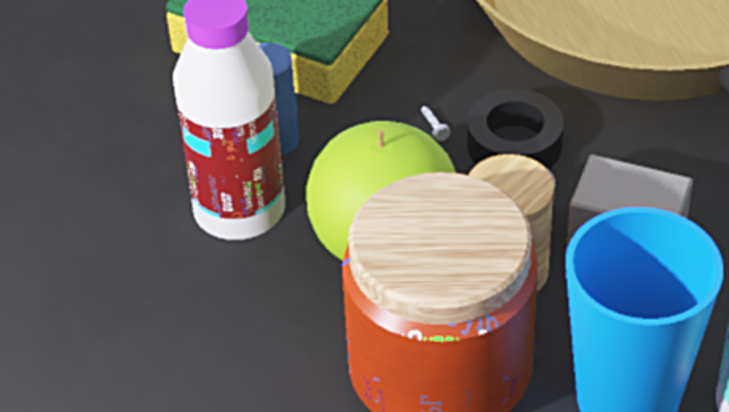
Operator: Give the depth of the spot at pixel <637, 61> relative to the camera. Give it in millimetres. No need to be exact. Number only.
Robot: 979
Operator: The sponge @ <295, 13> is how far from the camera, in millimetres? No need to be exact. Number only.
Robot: 969
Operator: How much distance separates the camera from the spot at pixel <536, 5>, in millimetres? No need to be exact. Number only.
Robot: 1017
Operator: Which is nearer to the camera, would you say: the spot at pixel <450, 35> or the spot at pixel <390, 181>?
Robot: spot at pixel <390, 181>
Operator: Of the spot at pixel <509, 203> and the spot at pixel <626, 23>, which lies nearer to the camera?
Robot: spot at pixel <509, 203>
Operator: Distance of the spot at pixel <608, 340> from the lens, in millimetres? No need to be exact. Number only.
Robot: 743
